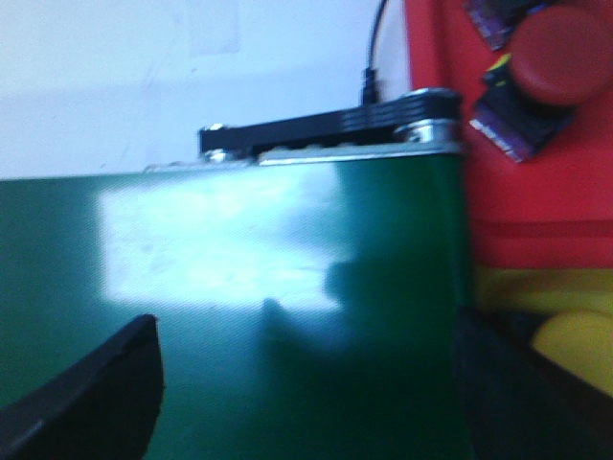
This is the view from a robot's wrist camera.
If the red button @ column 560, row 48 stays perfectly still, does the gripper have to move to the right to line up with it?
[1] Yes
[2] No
1

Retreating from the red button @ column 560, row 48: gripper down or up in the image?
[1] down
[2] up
1

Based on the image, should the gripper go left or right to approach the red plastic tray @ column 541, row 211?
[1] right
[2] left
1

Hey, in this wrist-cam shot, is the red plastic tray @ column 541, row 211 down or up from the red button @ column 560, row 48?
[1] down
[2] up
1

